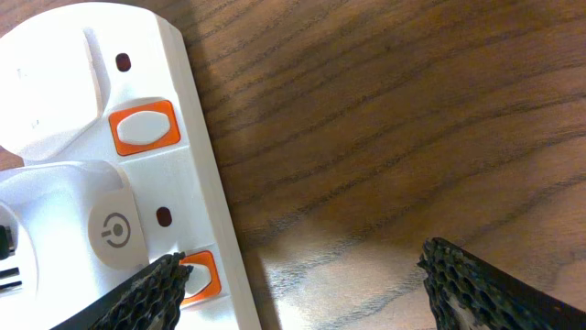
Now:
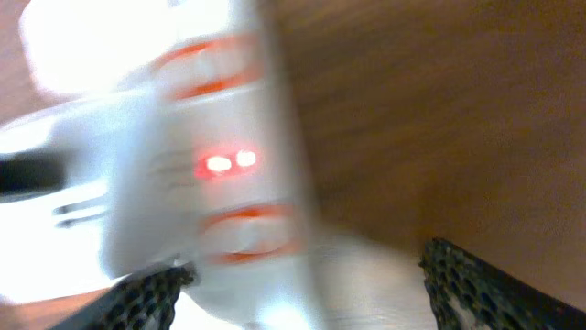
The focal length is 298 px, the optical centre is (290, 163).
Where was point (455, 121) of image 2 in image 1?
[379, 169]
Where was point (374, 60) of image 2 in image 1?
[309, 115]
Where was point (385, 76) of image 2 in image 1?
[319, 129]
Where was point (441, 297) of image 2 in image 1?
on the gripper
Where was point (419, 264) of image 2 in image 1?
on the gripper
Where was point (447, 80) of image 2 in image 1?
[371, 133]
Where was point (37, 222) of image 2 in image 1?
out of view
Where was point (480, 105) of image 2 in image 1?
[399, 156]
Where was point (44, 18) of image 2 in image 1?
out of view
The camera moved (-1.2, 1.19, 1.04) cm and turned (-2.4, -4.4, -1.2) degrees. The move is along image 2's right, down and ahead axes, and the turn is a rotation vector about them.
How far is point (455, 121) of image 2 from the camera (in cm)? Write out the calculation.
Same point in image 1: (379, 169)
Lens distortion: small
Corrected for the turn = (379, 169) rotated by (2.4, 4.4, 1.2) degrees = (405, 159)
Disparity in x = 405 - 455 = -50 px
Pixels from centre = 405 - 290 = 115 px
Depth = (focal length × move right - pixels from centre × move ahead) / disparity = (298 × (-1.2) - 115 × 1.04) / (-50) = (-357.6 - 119.6) / (-50) = -477.2 / (-50) = 9.5 cm
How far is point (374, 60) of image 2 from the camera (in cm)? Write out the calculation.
Same point in image 1: (309, 115)
Lens distortion: small
Corrected for the turn = (309, 115) rotated by (2.4, 4.4, 1.2) degrees = (334, 102)
Disparity in y = 102 - 60 = 42 px
Pixels from centre = 102 - 163 = -61 px
Depth = (focal length × move down - pixels from centre × move ahead) / disparity = (298 × 1.19 - (-61) × 1.04) / 42 = (354.62 - (-63.44)) / 42 = 418.06 / 42 = 10.0 cm
